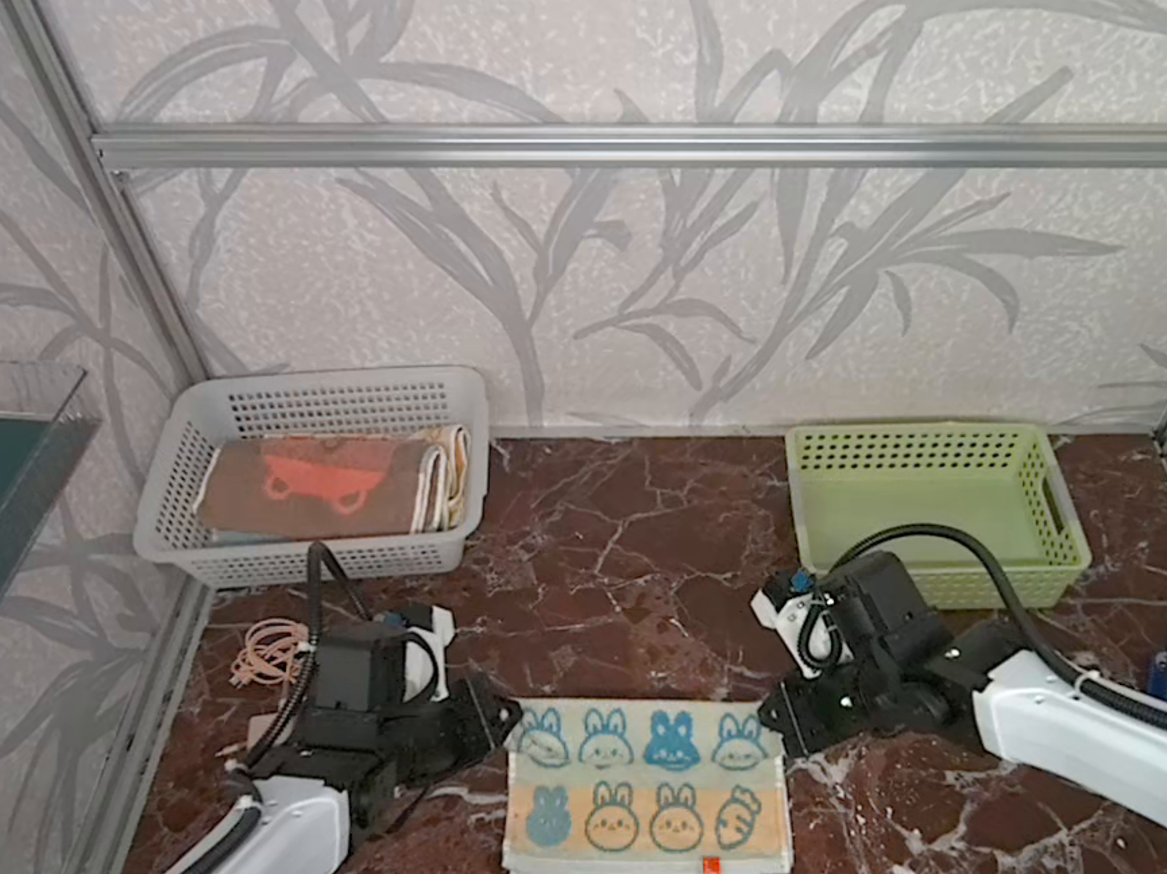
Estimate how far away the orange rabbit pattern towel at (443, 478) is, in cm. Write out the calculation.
Physical size ≈ 12.3 cm
Opposite edges: (438, 531), (448, 426)
Size in the image = √((448 − 438)² + (531 − 426)²) = 105 px
Focal length ≈ 990 px
Depth = focal length × physical size / size in the image = 990 × 12.3 / 105 = 116.0 cm
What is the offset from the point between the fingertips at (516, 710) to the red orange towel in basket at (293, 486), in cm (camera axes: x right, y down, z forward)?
-27.8, -21.1, 20.8
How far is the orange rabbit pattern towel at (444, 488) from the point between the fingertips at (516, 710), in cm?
31.0
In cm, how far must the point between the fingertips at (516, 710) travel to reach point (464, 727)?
10.4
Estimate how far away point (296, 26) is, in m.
0.90
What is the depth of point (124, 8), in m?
0.88
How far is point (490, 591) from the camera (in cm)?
110.4
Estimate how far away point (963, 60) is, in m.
0.93
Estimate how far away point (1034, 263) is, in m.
1.11
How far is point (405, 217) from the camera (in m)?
1.06
